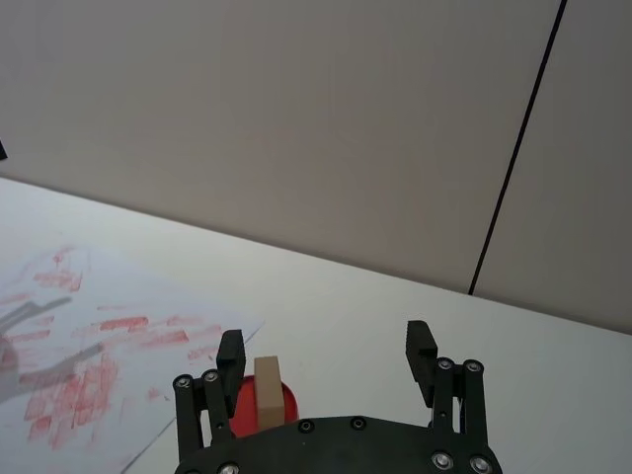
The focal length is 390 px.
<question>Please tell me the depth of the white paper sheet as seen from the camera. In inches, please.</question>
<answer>About 13.8 in.</answer>
